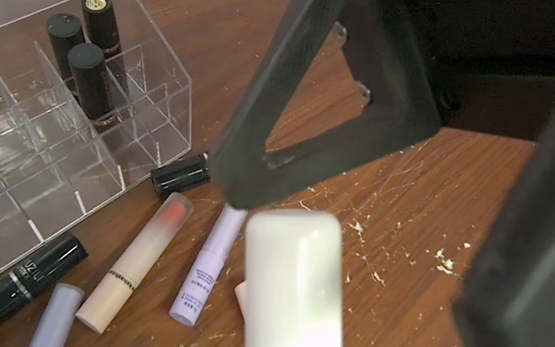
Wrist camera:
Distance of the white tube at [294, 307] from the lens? 8.2 cm or so.
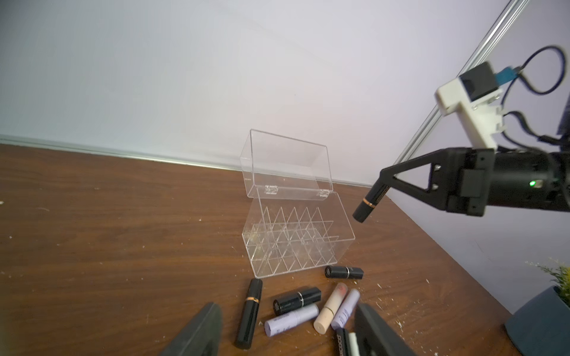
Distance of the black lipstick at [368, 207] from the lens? 29.1 cm or so.
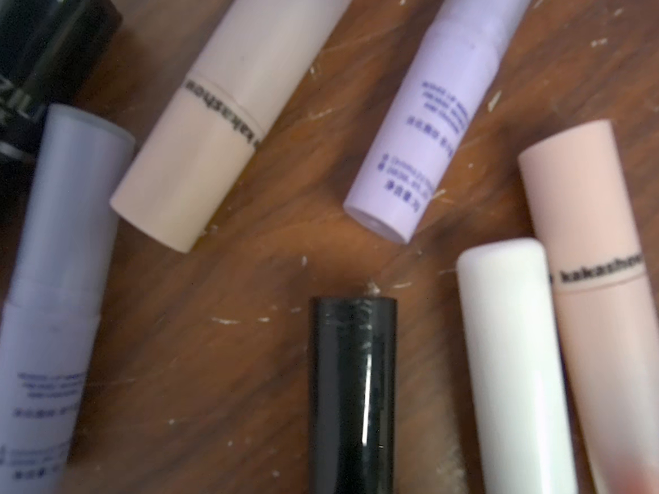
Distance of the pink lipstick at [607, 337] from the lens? 7.9 cm or so.
